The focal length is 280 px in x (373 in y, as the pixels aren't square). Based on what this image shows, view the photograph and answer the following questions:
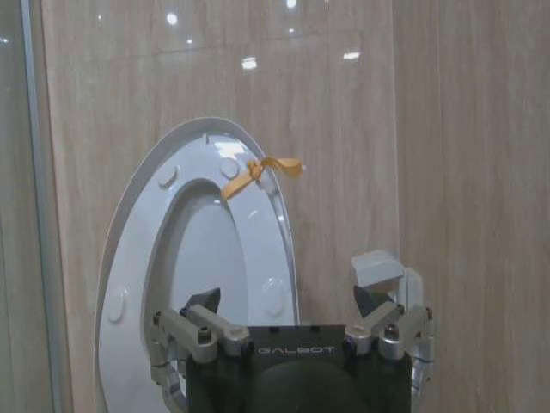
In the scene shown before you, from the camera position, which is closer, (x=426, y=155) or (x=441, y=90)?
(x=441, y=90)

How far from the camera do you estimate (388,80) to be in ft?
2.537

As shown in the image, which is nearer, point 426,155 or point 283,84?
point 426,155

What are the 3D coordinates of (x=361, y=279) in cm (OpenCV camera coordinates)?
(19.7, 12.2, 65.8)

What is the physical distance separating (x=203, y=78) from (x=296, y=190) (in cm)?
37.2

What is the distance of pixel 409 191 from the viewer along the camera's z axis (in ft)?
2.291

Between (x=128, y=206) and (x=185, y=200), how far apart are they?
0.356 feet

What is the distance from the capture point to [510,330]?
0.372 metres

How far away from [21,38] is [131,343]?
0.800m

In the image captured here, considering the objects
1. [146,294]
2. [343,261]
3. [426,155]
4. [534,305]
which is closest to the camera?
[534,305]

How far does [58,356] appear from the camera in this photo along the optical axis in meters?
0.876

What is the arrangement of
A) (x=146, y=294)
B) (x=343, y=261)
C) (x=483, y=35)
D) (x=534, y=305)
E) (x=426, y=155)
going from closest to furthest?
(x=534, y=305) < (x=483, y=35) < (x=146, y=294) < (x=426, y=155) < (x=343, y=261)

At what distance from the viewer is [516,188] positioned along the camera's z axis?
36.0 centimetres

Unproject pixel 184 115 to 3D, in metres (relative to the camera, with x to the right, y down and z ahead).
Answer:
(-0.278, -0.211, 0.834)

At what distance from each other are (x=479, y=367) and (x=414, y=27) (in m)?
0.547

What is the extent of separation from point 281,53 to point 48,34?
730 millimetres

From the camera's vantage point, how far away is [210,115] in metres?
0.822

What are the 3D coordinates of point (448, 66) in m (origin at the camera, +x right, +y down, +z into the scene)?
(0.315, -0.198, 0.513)

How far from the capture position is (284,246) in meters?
0.492

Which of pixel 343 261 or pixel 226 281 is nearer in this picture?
pixel 226 281

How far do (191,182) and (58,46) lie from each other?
70.3 centimetres

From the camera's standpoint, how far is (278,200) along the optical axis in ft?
1.683

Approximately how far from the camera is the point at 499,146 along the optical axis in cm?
38.9
